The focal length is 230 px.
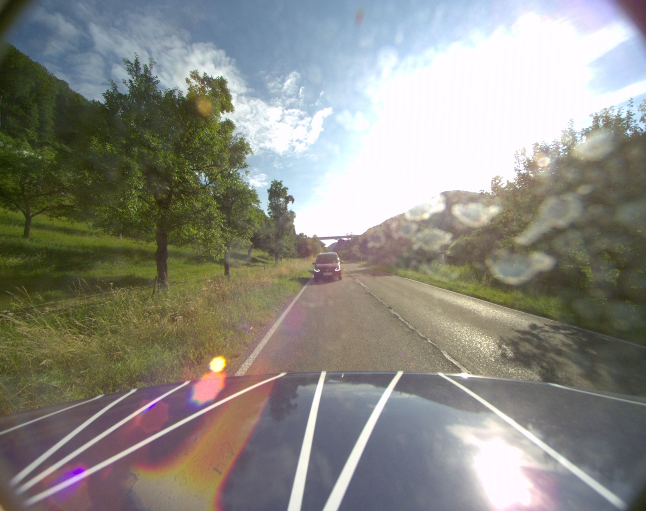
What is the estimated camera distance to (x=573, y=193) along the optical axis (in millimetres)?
5820

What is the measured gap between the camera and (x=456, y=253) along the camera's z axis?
3232 centimetres

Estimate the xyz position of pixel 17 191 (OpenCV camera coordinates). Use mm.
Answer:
(-16751, -3613, 12376)

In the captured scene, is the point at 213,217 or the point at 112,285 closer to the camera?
the point at 213,217

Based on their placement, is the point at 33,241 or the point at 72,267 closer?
the point at 72,267

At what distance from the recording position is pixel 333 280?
15.1 m

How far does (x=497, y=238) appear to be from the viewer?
58.3 feet

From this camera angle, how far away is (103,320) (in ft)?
15.1

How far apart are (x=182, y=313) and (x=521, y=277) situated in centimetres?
2863

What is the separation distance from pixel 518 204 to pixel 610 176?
219 cm

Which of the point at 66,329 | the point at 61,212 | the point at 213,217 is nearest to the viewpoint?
the point at 66,329

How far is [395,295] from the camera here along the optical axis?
878 cm

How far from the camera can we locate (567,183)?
6335 mm

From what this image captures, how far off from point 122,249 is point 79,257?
382 cm

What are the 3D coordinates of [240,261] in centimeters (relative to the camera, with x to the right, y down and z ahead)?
(-851, 37, 2304)

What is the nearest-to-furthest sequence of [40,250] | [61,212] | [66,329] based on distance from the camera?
1. [66,329]
2. [40,250]
3. [61,212]

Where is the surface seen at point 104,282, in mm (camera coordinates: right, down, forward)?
(-8963, 1012, 9263)

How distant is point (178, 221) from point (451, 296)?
977cm

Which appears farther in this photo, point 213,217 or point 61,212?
point 61,212

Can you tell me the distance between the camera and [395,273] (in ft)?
56.6

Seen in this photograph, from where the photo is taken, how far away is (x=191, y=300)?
724 cm

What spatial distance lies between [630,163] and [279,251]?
24214 millimetres

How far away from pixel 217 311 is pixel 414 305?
590 cm
